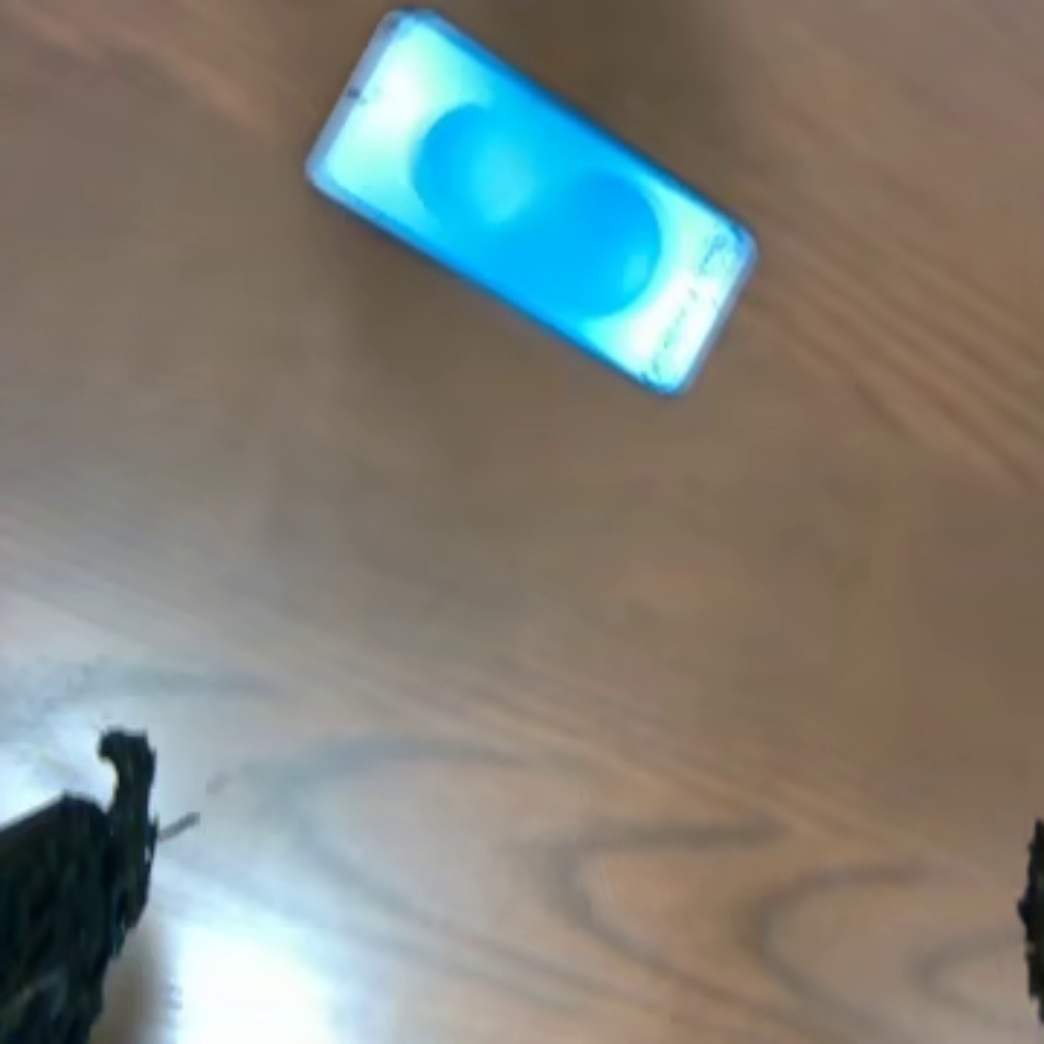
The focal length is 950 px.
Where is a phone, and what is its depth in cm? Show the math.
Location: (456, 158)
Edges: (348, 85), (726, 311)
Size in the image = √((726 - 348)² + (311 - 85)²) = 440 px
Real size ≈ 16.4 cm
Distance = focal length · real size / size in the image = 950 · 16.4 / 440 = 35.4 cm
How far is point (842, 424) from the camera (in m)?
0.404
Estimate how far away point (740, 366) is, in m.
0.387
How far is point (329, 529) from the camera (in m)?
0.340
